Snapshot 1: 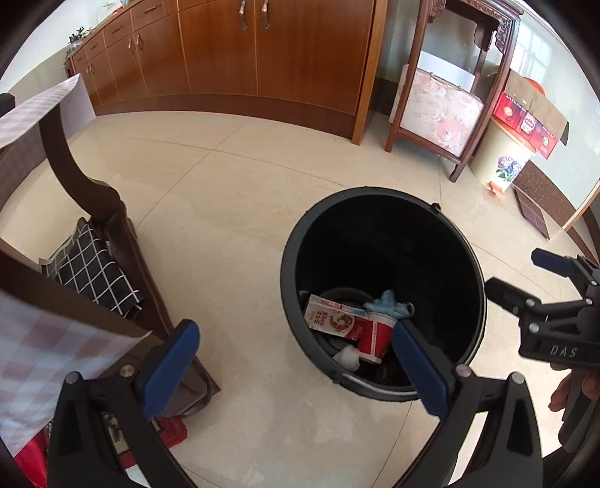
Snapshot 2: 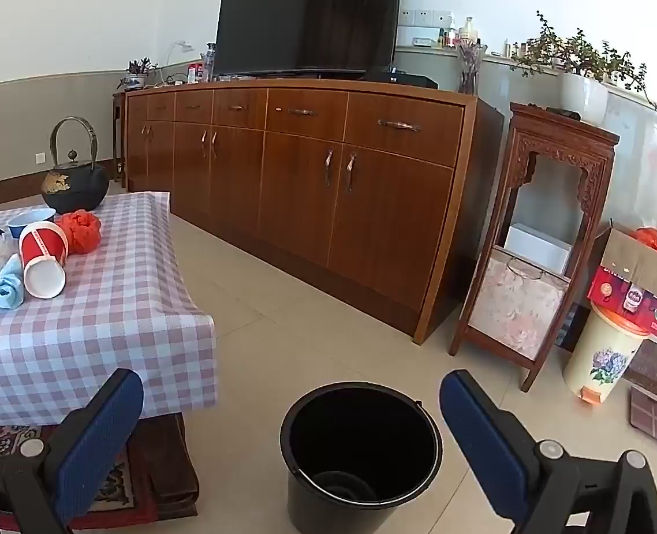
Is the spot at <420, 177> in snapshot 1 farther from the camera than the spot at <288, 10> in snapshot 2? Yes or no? No.
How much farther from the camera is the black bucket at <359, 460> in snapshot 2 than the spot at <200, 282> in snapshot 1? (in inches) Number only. 6.1
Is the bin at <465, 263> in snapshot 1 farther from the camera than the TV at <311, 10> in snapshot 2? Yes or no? No.
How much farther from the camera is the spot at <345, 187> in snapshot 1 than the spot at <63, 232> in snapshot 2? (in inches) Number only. 10.5
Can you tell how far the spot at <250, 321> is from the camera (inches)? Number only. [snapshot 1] 16.7
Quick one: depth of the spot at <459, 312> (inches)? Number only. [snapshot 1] 8.9
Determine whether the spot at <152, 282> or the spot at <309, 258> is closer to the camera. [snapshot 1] spot at <309, 258>
